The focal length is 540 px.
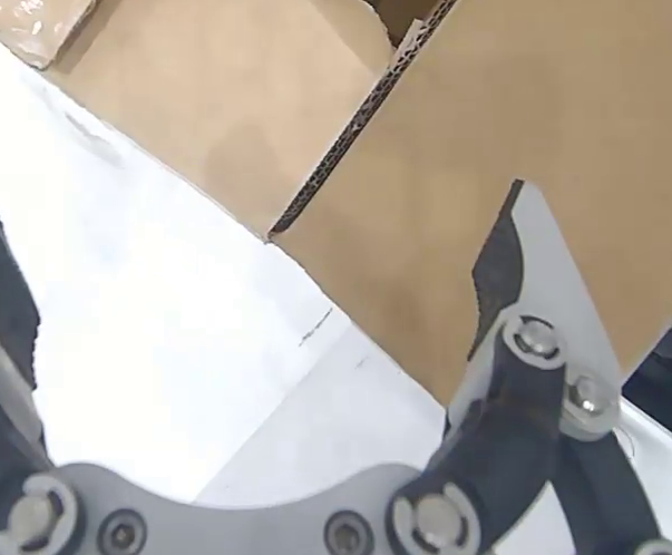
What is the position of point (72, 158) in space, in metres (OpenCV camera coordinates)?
(-0.200, -0.087, 0.375)

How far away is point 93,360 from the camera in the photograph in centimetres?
40.6

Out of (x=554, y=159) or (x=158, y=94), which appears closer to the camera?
(x=554, y=159)

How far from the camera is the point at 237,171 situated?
214 mm

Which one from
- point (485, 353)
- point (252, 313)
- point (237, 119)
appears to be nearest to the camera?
point (485, 353)

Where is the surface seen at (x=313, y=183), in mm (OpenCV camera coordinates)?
(-9, -38, 220)

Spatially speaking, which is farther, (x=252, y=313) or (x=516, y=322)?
(x=252, y=313)

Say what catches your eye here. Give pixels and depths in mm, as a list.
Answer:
- box [605, 13]: 179 mm

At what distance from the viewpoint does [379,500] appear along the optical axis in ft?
0.221

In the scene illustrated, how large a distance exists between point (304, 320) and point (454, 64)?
0.236 m

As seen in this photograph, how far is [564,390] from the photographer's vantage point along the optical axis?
0.091 metres

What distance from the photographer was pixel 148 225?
1.261ft

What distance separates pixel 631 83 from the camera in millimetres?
175

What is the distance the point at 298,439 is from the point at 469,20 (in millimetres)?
323

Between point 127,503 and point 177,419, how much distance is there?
368 millimetres

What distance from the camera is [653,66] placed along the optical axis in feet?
0.567

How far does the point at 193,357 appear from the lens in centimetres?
40.3

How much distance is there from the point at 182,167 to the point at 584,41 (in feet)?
0.514
